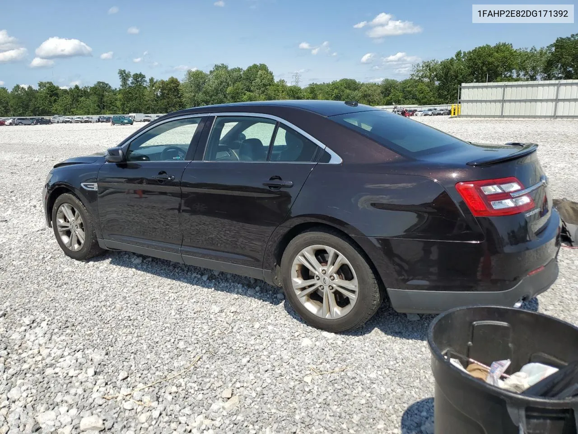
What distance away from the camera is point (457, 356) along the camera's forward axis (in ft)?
7.41

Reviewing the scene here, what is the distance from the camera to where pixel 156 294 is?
179 inches

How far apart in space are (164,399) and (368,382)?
1297mm

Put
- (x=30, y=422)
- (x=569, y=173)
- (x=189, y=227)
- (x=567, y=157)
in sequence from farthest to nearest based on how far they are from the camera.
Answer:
(x=567, y=157) > (x=569, y=173) > (x=189, y=227) > (x=30, y=422)

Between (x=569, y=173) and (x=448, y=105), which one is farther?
(x=448, y=105)

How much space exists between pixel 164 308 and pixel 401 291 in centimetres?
216

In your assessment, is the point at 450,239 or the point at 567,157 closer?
the point at 450,239

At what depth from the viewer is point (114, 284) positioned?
15.9 feet

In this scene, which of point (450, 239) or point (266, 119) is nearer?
point (450, 239)

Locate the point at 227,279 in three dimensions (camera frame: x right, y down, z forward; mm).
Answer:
(-628, 632, 4844)

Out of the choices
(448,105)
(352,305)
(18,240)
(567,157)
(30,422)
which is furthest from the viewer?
(448,105)

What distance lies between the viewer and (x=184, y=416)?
2.83 metres

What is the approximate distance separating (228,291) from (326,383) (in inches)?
68.2

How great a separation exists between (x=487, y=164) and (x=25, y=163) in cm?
1630

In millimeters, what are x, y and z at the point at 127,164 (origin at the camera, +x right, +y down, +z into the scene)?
(-1638, -529, 4828)

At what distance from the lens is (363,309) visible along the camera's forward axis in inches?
134

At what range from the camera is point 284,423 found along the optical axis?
272cm

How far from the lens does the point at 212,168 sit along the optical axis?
13.6 ft

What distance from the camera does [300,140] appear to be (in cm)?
373

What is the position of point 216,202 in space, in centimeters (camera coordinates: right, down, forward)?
(-62, -13, 405)

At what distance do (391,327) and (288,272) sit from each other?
0.92m

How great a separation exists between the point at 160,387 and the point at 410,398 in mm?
1594

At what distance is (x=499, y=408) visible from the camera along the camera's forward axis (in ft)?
5.55
